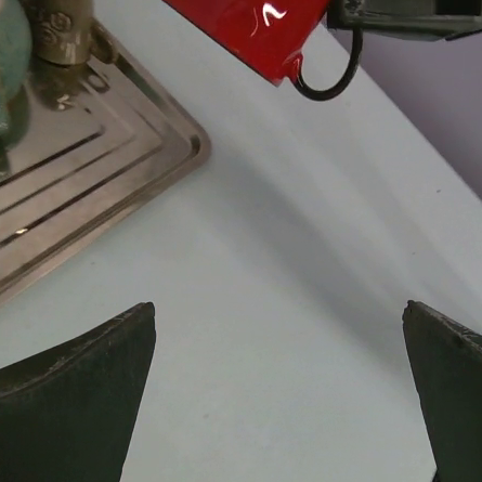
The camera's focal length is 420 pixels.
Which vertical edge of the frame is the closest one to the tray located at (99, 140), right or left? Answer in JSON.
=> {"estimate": "left"}
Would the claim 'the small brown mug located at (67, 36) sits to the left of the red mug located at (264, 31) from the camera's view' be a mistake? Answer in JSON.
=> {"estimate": "no"}
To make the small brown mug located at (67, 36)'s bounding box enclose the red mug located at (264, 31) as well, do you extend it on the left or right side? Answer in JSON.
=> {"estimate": "right"}
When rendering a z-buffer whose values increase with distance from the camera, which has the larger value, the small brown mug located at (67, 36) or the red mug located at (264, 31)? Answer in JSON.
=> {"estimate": "the small brown mug"}
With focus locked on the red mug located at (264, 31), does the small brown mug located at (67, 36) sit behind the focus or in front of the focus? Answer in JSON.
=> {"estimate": "behind the focus"}
